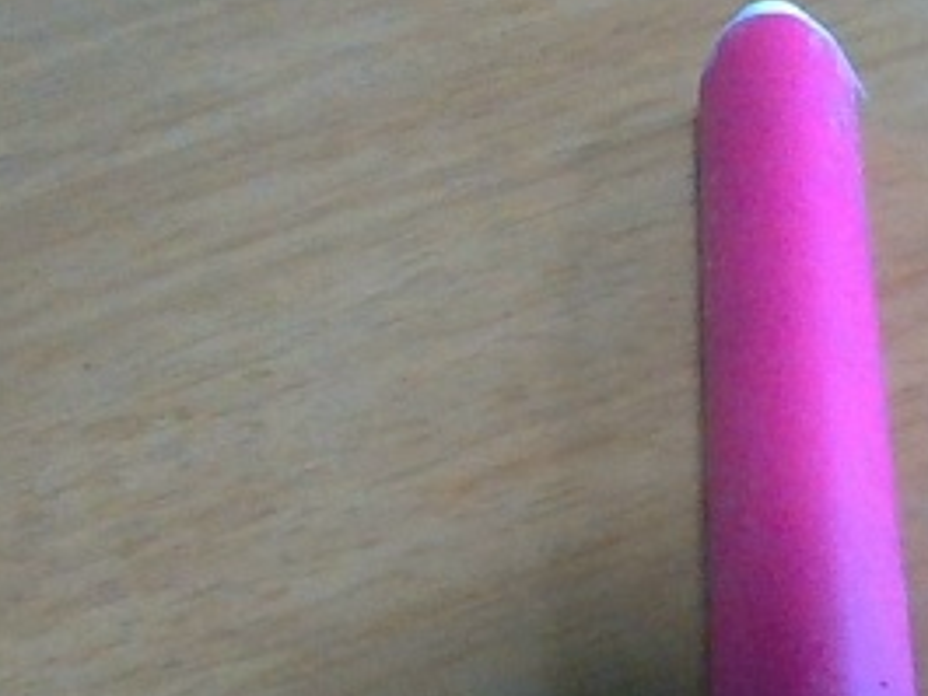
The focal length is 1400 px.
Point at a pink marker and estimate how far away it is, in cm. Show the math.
Position in the image: (814, 673)
Edge pixels: (707, 498), (892, 481)
Span in the image = √((892 − 707)² + (498 − 481)²) = 186 px
Physical span ≈ 1.4 cm
Distance from the camera = focal length × physical span / span in the image = 1400 × 1.4 / 186 = 10.5 cm
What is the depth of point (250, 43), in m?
0.166
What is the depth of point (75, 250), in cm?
15.0
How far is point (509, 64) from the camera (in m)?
0.159
